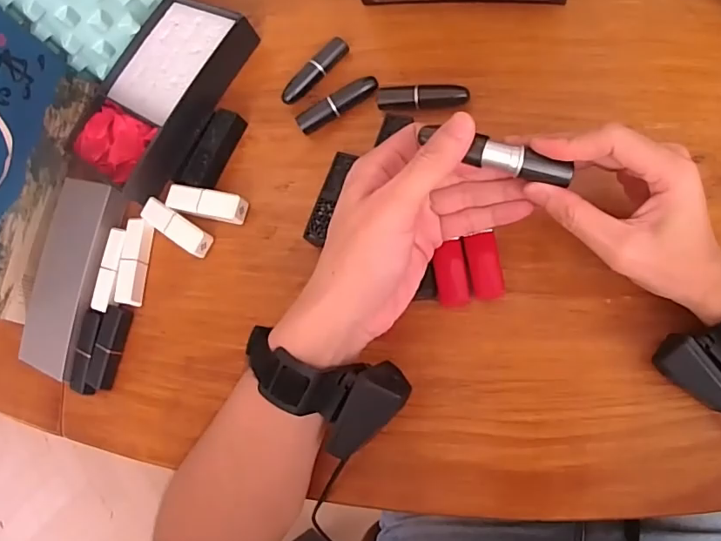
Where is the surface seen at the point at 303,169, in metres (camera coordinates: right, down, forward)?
(-0.048, -0.084, 0.442)

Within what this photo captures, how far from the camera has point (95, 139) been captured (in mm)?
472

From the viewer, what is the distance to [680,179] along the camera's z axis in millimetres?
253

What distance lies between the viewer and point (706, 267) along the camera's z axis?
27.6 cm

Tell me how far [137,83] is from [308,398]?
36.4 cm

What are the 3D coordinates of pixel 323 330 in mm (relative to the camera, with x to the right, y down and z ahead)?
(-22, 35, 312)

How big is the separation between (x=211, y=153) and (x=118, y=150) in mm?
99

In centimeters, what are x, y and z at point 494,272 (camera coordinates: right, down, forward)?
(9.5, 0.2, 37.1)

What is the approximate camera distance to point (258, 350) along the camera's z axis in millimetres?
327

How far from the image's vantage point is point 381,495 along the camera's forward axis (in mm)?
374

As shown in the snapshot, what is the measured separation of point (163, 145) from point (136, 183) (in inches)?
1.63

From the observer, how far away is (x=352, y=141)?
1.428 feet

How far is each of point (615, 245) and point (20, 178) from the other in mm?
513

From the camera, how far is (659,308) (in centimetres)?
34.7

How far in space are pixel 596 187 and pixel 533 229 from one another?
0.196ft

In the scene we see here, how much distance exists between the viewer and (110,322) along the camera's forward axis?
0.447 m

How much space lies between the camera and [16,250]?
0.463m

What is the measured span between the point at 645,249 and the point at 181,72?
42.9 centimetres
